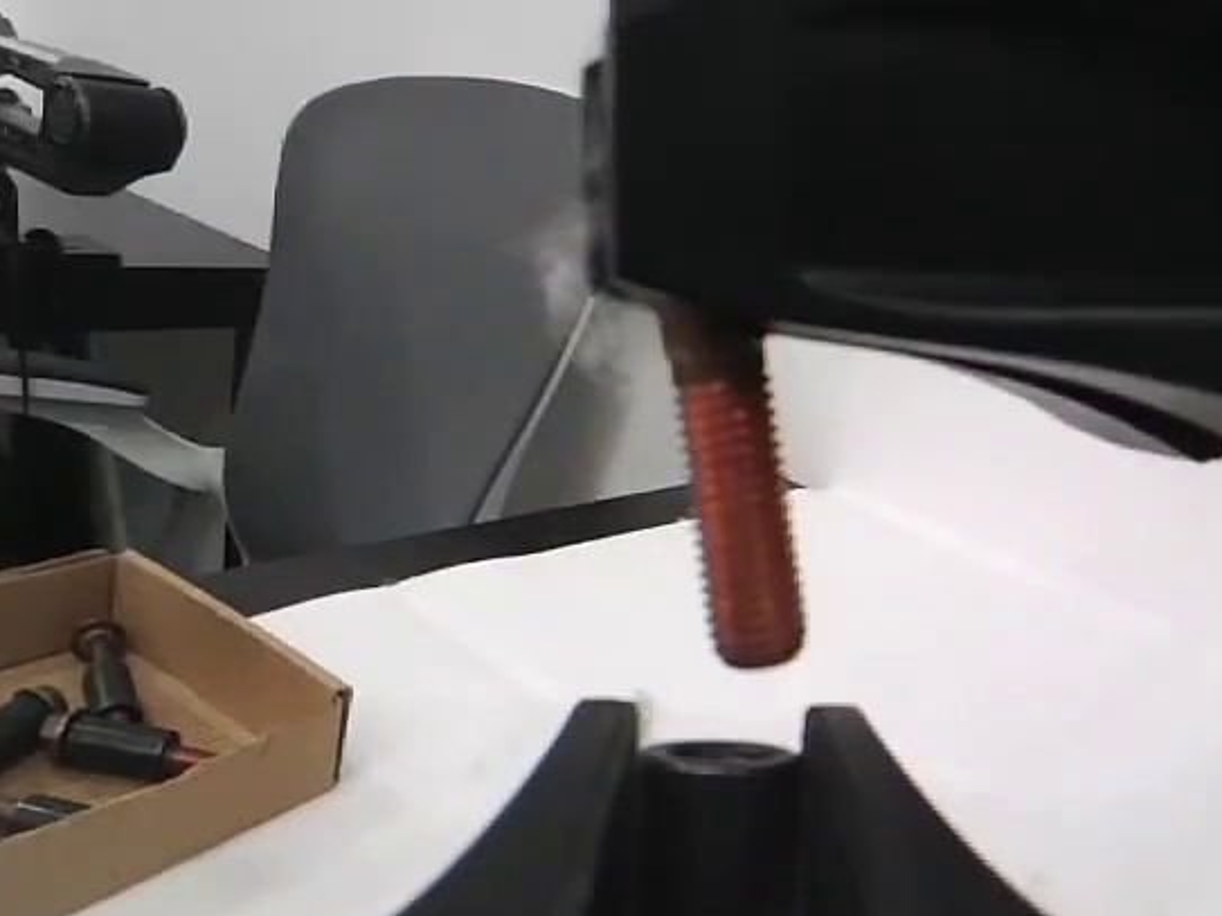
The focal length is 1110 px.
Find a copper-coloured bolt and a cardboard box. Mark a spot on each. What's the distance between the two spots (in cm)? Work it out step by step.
Copper-coloured bolt: at (739, 530), depth ≈ 9.1 cm
Cardboard box: at (241, 701), depth ≈ 44.4 cm
Offset across the image ≈ 20.3 cm
Depth offset = 44.4 - 9.1 = 35.3 cm
Straight-line distance = √(offset across the image² + depth offset²) = √(20.3² + 35.3²) = 40.7 cm
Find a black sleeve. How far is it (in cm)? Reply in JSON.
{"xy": [716, 901], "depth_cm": 10.0}
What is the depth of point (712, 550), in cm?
9.2
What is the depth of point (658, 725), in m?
0.49
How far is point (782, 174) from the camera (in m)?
0.08
